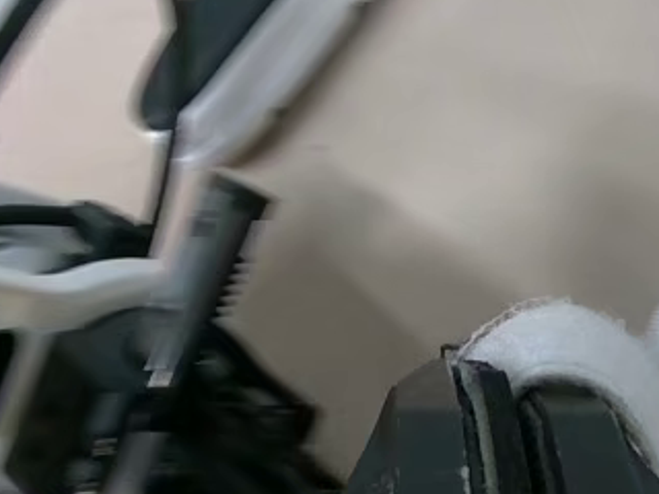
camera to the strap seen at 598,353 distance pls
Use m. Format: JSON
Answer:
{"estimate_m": 0.087}
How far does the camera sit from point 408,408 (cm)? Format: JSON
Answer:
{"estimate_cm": 7.3}
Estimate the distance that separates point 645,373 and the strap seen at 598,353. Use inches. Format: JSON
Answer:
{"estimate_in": 0.3}
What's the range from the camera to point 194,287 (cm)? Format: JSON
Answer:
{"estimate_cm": 17.6}
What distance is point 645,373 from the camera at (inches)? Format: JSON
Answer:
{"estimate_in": 3.5}
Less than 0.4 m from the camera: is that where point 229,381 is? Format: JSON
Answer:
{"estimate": true}
